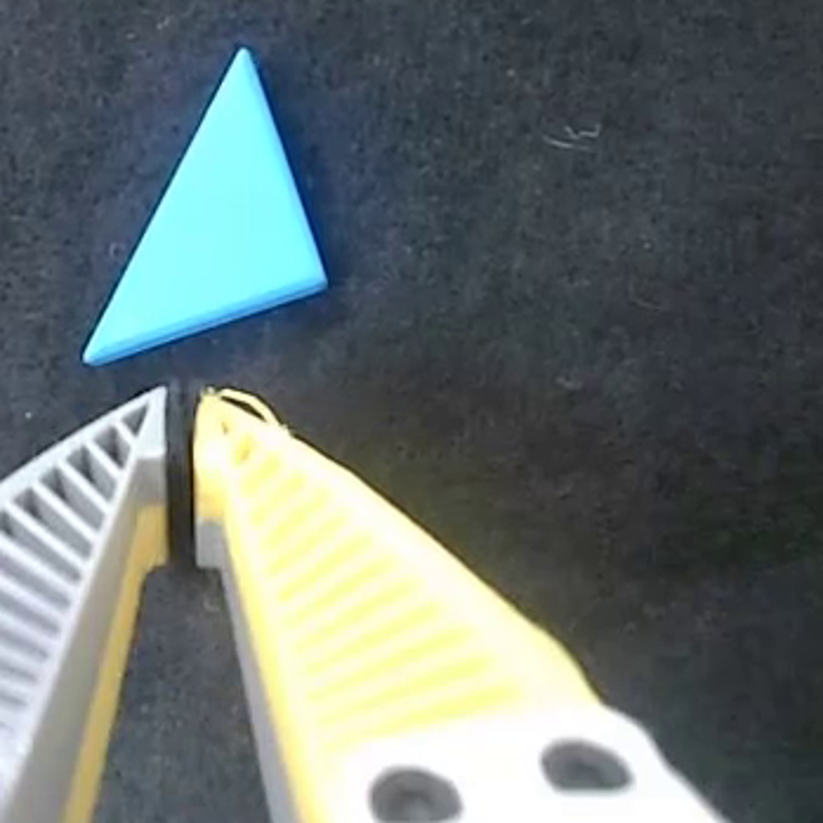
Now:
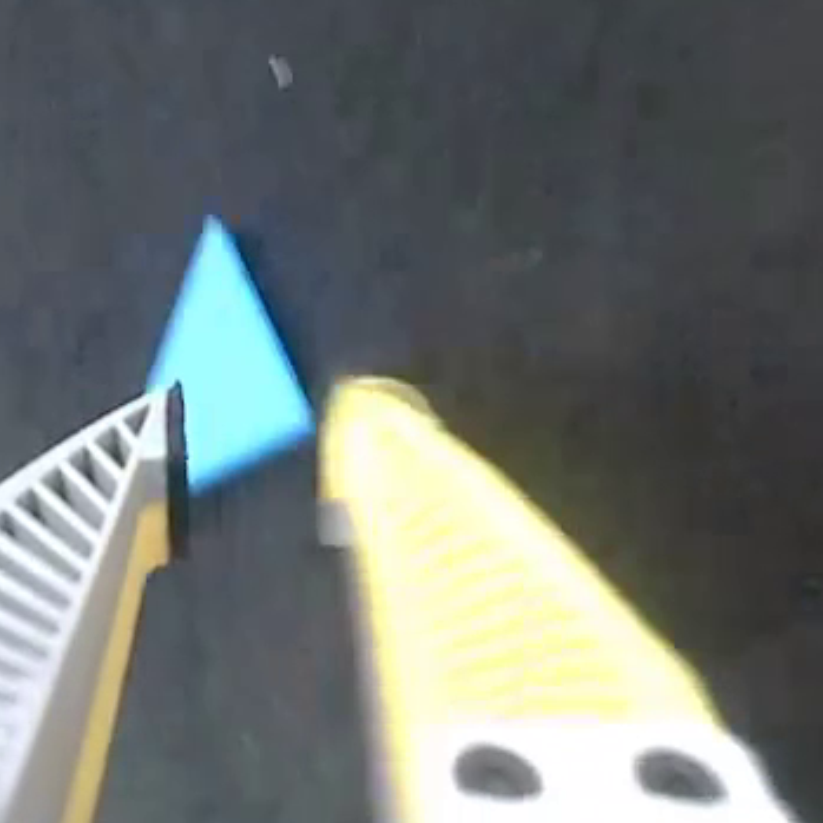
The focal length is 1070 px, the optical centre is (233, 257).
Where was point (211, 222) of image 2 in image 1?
[238, 59]
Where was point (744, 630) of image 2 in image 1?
[746, 542]
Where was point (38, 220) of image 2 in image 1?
[45, 21]
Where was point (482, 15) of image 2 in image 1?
out of view
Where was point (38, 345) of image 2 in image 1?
[31, 158]
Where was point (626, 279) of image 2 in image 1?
[682, 167]
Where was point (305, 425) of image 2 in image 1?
[317, 278]
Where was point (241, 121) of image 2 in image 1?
out of view
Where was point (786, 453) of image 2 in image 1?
[821, 369]
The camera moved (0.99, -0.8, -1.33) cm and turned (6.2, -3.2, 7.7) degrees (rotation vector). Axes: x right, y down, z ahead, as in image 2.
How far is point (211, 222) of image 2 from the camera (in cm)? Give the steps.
Match in image 1: (238, 59)
Lens distortion: small
Without the rotation = (238, 59) rotated by (-6.2, 3.2, -7.7) degrees = (279, 173)
Shift in x = 279 − 211 = 68 px
Pixels from centre = 279 − 233 = 46 px
Depth = (focal length × move right − pixels from centre × move ahead) / shift = (1070 × 0.99 − 46 × (-1.33)) / 68 = (1059.3 − (-61.18)) / 68 = 1120.48 / 68 = 16.5 cm
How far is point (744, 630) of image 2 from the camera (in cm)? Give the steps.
Match in image 1: (746, 542)
Lens distortion: small
Without the rotation = (746, 542) rotated by (-6.2, 3.2, -7.7) degrees = (884, 599)
Shift in x = 884 − 744 = 140 px
Pixels from centre = 884 − 233 = 651 px
Depth = (focal length × move right − pixels from centre × move ahead) / shift = (1070 × 0.99 − 651 × (-1.33)) / 140 = (1059.3 − (-865.83)) / 140 = 1925.13 / 140 = 13.8 cm
